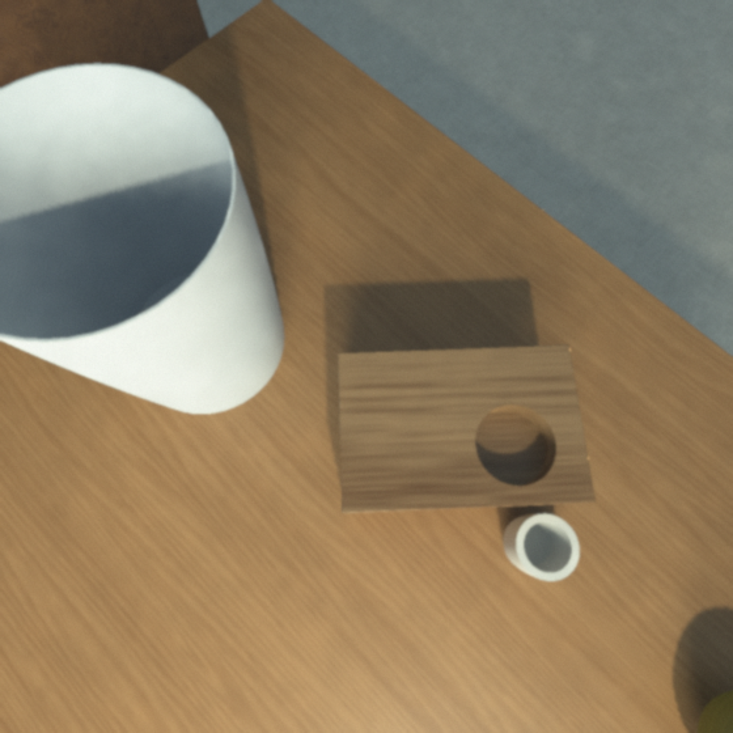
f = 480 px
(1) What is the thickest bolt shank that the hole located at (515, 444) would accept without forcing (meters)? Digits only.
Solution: 0.042
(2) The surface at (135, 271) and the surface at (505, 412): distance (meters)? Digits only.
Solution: 0.241
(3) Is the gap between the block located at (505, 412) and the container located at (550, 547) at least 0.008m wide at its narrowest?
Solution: no
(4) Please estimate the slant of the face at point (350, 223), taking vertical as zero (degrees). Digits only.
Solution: 90
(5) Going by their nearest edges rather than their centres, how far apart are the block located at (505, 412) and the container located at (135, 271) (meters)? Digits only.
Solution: 0.040
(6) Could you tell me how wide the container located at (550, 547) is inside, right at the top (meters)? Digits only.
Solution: 0.026
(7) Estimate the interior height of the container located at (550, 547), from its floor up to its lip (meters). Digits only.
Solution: 0.028
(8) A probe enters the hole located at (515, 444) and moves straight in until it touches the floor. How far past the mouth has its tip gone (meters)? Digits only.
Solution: 0.016
